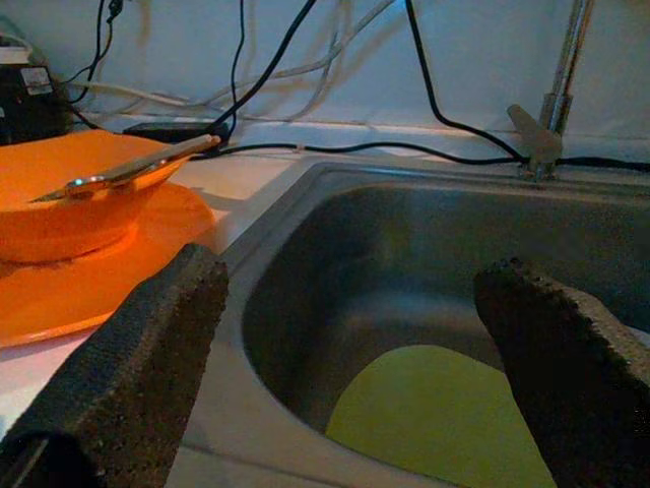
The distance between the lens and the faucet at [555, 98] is 43 cm.
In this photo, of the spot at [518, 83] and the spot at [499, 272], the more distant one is the spot at [518, 83].
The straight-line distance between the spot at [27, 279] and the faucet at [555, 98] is 50 cm.
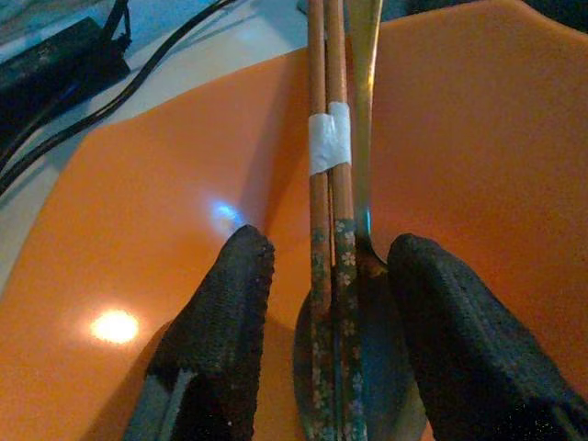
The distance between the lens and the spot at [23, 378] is 10 cm.
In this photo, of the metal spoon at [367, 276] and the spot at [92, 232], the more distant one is the spot at [92, 232].
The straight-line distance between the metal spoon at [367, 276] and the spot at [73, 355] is 9 cm.
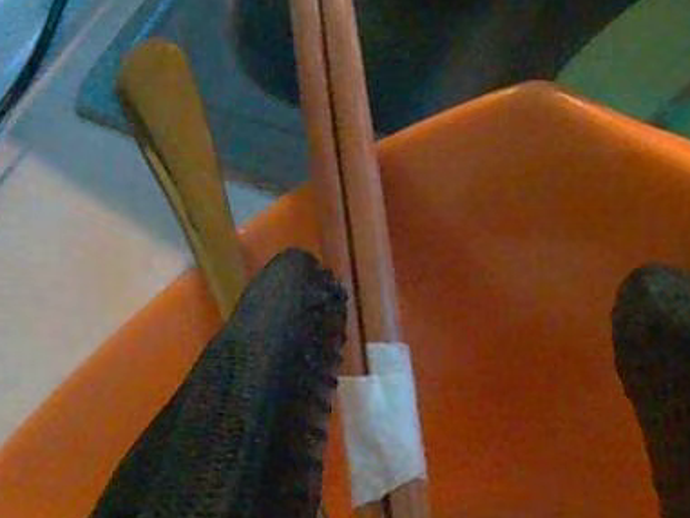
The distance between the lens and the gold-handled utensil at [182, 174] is 15 cm.
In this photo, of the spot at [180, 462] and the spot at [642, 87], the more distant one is the spot at [642, 87].
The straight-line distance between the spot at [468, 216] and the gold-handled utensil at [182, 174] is 6 cm.
